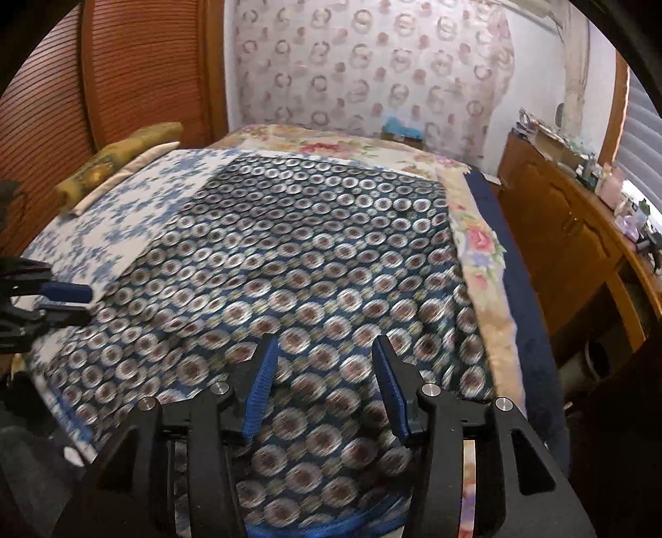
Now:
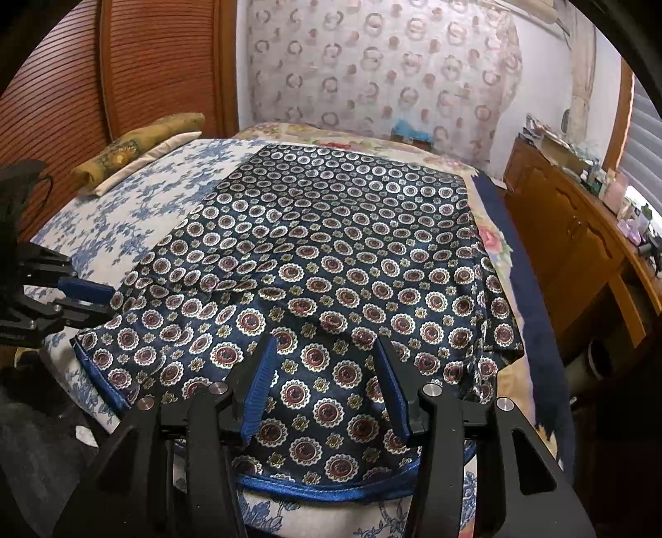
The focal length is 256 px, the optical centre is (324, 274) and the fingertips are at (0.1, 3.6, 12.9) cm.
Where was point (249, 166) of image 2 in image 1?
[216, 182]
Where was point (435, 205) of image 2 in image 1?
[409, 221]
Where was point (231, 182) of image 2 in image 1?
[195, 203]
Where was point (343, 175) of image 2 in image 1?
[311, 188]
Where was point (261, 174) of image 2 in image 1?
[226, 192]
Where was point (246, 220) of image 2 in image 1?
[205, 246]
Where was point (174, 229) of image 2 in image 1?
[138, 256]
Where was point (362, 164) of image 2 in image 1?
[332, 174]
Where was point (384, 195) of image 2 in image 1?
[353, 210]
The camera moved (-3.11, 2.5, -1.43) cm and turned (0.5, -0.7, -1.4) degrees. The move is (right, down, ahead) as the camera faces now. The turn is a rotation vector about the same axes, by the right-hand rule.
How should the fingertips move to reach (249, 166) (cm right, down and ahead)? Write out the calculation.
In image 1: (216, 182)
Lens distortion: too large to triangulate
Depth by eye ≈ 29.6 cm
Right of the camera ≈ -9.5 cm
Down from the camera ≈ -13.8 cm
Offset = (right, down, depth) - fingertips = (-9.5, -13.8, 29.6) - (0.1, 3.6, 12.9) = (-9.6, -17.4, 16.7) cm
Between the fingers? no
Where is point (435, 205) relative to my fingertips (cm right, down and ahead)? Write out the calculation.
In image 1: (409, 221)
Lens distortion: too large to triangulate
Depth by eye ≈ 23.6 cm
Right of the camera ≈ 11.3 cm
Down from the camera ≈ -7.0 cm
Offset = (right, down, depth) - fingertips = (11.3, -7.0, 23.6) - (0.1, 3.6, 12.9) = (11.2, -10.6, 10.7) cm
Between the fingers? no
